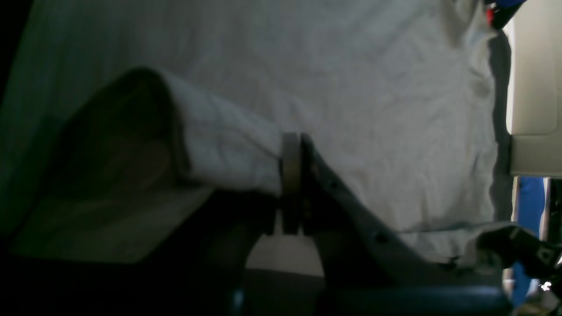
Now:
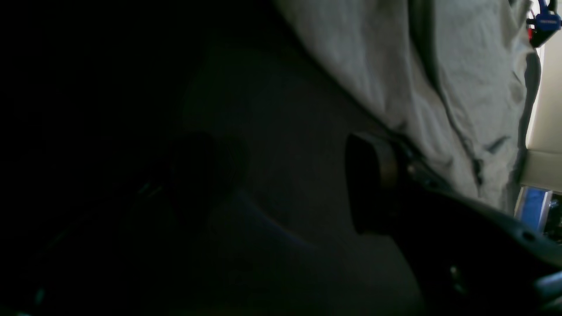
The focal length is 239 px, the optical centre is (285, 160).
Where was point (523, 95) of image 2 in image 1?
[490, 87]
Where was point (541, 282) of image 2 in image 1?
on the gripper
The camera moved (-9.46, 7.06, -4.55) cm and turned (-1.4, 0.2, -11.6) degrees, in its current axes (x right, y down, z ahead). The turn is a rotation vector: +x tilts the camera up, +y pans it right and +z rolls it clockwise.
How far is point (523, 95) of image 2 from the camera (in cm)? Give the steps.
Same point in image 1: (490, 87)
Lens distortion: small
Without the rotation = (490, 87) rotated by (1.4, -0.2, 11.6) degrees = (501, 124)
Shift in y = 124 - 95 = 29 px
Pixels from centre = 124 - 160 = -36 px
Depth = (focal length · move down - pixels from centre · move ahead) / shift = (239 · 7.06 - (-36) · (-4.55)) / 29 = (1687.34 - 163.8) / 29 = 1523.54 / 29 = 52.5 cm
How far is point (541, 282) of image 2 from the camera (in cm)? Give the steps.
Same point in image 1: it moves with the camera, so can't triangulate
Depth ≈ 4.5 cm
